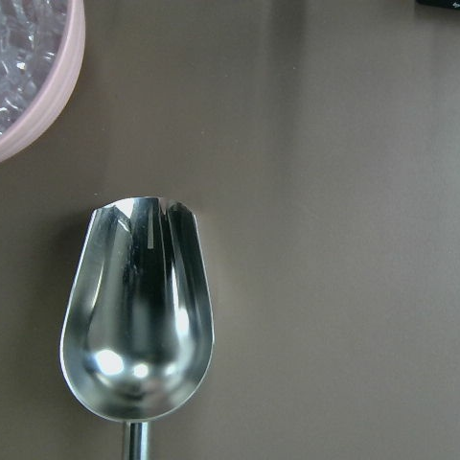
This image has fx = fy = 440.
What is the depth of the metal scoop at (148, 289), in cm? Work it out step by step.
True span ≈ 14.7 cm
Edges: (120, 421), (167, 200)
Apparent span = √((167 - 120)² + (421 - 200)²) = 226 px
Depth = focal length × true span / apparent span = 440 × 14.7 / 226 = 28.6 cm
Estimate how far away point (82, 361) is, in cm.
28.4
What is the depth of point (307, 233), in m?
0.33
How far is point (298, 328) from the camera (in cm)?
32.6
